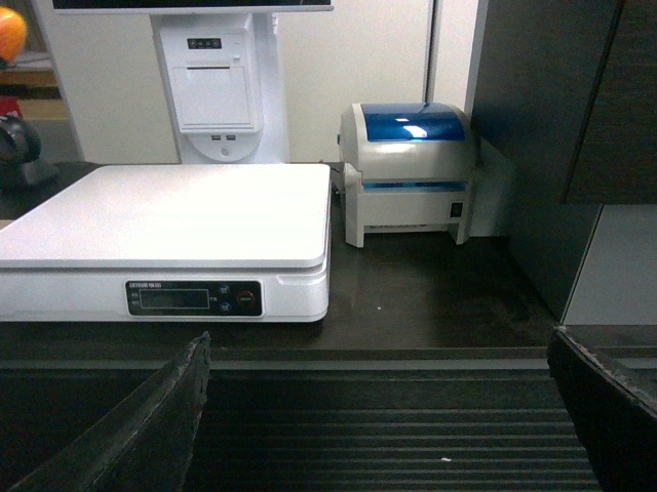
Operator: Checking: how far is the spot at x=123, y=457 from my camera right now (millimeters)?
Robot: 67
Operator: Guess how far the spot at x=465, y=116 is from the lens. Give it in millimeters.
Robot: 538
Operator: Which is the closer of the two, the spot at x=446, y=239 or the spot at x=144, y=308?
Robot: spot at x=144, y=308
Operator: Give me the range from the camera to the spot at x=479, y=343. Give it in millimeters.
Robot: 406
